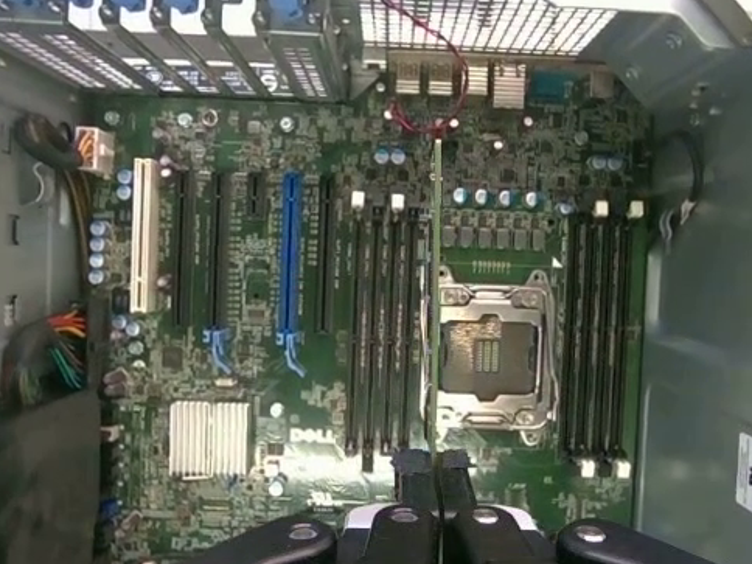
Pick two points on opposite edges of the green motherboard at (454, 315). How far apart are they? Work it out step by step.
Physical size ≈ 30.6 cm
Edge pixels: (112, 335), (642, 305)
Apparent size = √((642 - 112)² + (335 - 305)²) = 531 px
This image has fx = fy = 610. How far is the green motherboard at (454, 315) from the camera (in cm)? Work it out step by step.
Depth = focal length · physical size / apparent size = 610 · 30.6 / 531 = 35.2 cm
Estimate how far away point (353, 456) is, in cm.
35.8
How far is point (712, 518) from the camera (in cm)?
28.1
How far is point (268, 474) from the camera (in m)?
0.358
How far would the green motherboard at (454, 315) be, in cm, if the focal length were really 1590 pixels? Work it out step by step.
Depth = focal length · physical size / apparent size = 1590 · 30.6 / 531 = 91.6 cm
